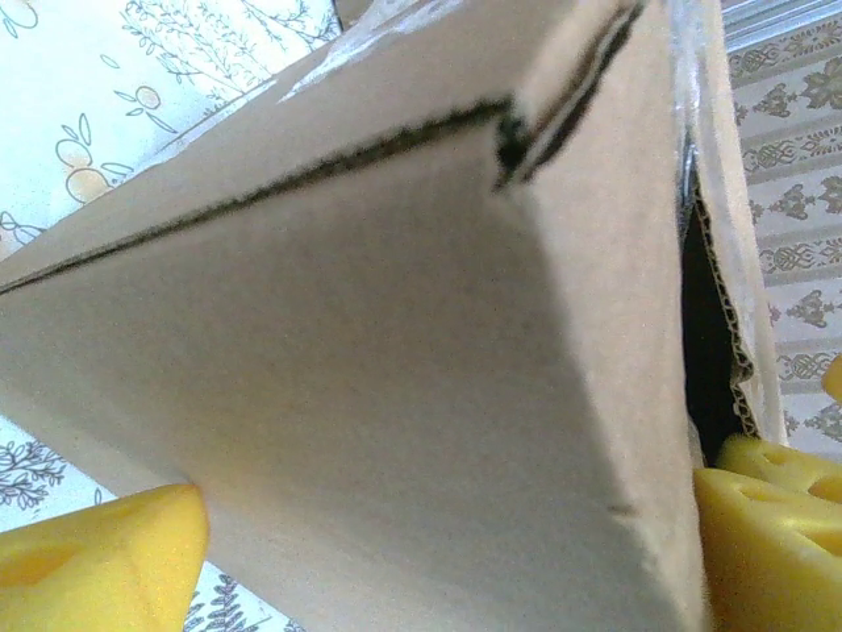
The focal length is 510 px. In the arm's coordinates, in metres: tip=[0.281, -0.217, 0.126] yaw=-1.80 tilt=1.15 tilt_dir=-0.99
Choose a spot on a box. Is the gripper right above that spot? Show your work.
Box: at (395, 395)
Where the gripper would land: (120, 489)
Gap right in the picture ≈ -0.039 m (measured parallel to the ground, though from here the point appears right of the landing spot)
Gap up in the picture ≈ 0.014 m
Picture right, in the arm's axes = (cos(yaw), sin(yaw)) = (cos(-1.80), sin(-1.80)) = (-0.227, -0.974)
Picture up, in the arm's axes = (-sin(yaw), cos(yaw)) = (0.974, -0.227)
Move = gap right · picture right + gap up · picture up = -0.039 · (-0.227, -0.974) + 0.014 · (0.974, -0.227) = (0.022, 0.035) m
New position = tip + move = (0.281, -0.217) + (0.022, 0.035) = (0.303, -0.182) m
Length of the move = √(0.022² + 0.035²) = 0.041 m
Lined up (within 0.02 m)? 0.041 ≥ 0.02, so no
